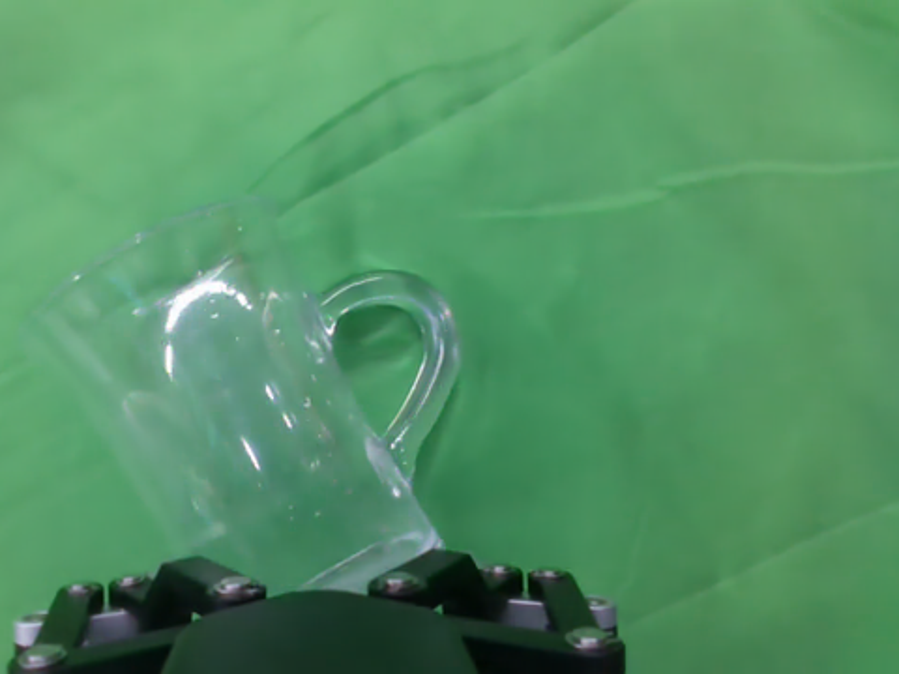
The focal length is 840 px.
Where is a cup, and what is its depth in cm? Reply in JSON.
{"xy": [186, 330], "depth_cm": 29.8}
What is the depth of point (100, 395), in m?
0.31
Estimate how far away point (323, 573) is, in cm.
28.6
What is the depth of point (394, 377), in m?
0.30
